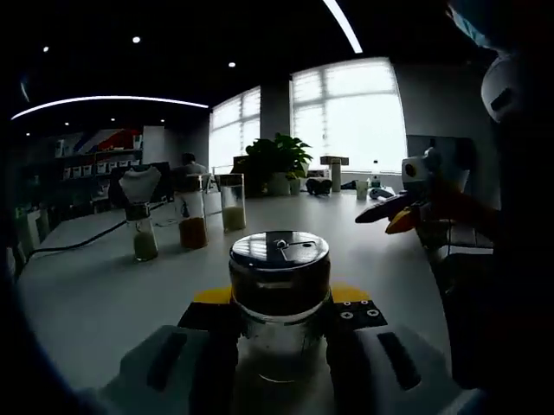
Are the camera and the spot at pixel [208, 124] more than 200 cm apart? Yes.
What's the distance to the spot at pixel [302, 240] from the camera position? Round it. The spot at pixel [302, 240] appears at a camera distance of 8 cm.
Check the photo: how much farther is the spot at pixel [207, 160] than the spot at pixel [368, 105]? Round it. Measured from the camera, the spot at pixel [207, 160] sits behind the spot at pixel [368, 105] by 205 cm.
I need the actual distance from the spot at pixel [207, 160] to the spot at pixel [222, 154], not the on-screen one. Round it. distance from the spot at pixel [207, 160] to the spot at pixel [222, 154] is roughly 59 cm
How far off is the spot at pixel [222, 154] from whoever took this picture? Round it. The distance between the camera and the spot at pixel [222, 154] comes out to 378 cm.
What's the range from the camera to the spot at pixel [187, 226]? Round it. The distance between the camera and the spot at pixel [187, 226] comes out to 27 cm.
